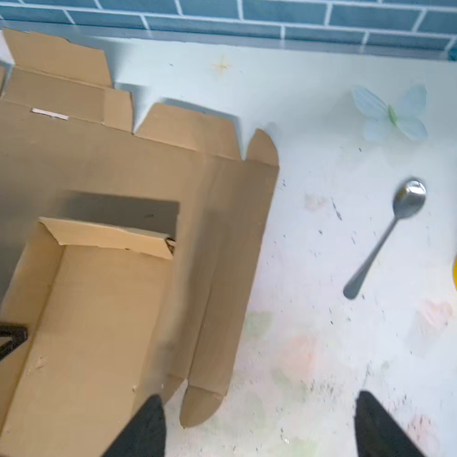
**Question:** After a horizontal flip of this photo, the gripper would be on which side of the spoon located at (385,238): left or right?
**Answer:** right

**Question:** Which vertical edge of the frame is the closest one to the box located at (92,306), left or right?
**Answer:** left

